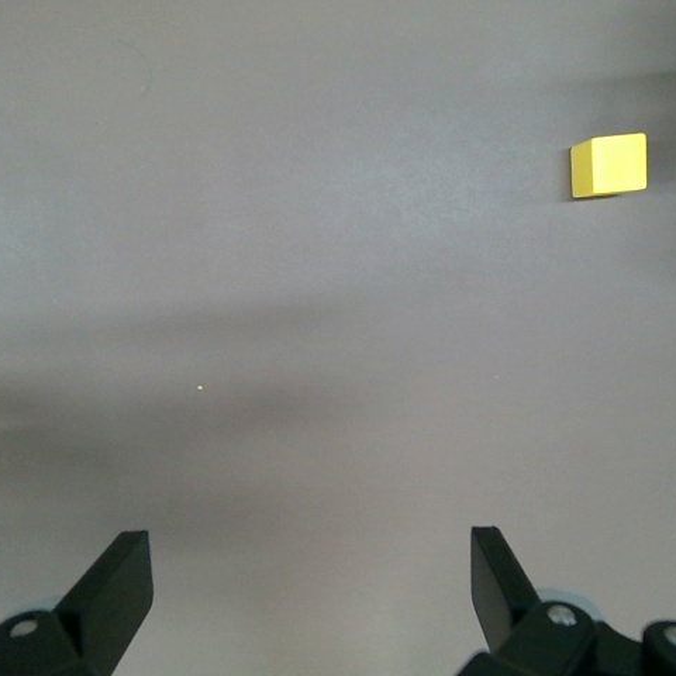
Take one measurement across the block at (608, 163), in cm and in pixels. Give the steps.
Physical size ≈ 5.3 cm
Edge pixels: (606, 135), (611, 194)
Size in the image = √((611 − 606)² + (194 − 135)²) = 59 px
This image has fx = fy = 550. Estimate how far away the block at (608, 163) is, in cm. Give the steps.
Depth = focal length × physical size ÷ size in the image = 550 × 5.3 ÷ 59 = 49.4 cm
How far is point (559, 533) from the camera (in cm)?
60.4
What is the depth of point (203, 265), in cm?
55.6
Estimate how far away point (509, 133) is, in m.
0.53
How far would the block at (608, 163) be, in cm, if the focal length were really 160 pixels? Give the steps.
Depth = focal length × physical size ÷ size in the image = 160 × 5.3 ÷ 59 = 14.4 cm
